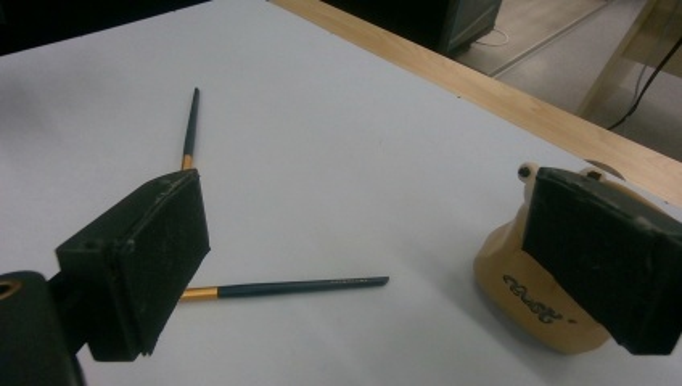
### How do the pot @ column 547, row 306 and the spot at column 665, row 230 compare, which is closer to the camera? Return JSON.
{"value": "spot at column 665, row 230"}

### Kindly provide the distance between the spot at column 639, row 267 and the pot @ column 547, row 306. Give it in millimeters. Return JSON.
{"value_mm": 140}

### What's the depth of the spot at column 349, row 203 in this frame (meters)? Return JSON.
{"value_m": 0.275}

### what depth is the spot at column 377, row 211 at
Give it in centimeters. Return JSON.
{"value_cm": 27.0}

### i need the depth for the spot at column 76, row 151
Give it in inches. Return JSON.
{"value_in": 12.1}

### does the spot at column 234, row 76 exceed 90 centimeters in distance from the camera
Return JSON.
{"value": false}

